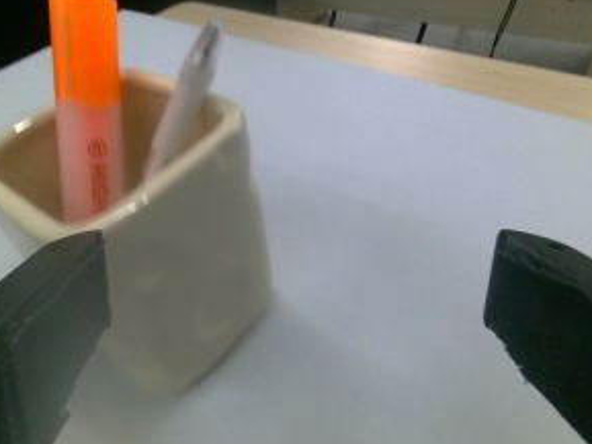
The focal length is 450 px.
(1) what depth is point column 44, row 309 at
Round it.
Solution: ~7 centimetres
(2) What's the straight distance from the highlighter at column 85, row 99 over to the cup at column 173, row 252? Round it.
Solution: ~7 centimetres
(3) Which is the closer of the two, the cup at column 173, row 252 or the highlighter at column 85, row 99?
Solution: the cup
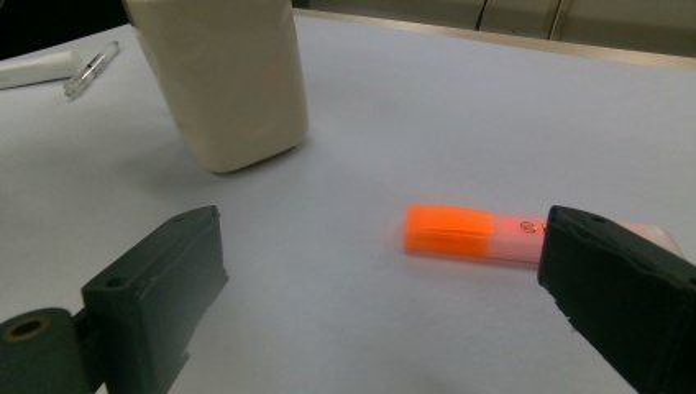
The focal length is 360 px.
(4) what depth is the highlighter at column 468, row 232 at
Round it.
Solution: ~17 centimetres
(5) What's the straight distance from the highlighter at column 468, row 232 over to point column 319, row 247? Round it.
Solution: ~7 centimetres
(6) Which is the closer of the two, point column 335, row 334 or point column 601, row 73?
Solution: point column 335, row 334
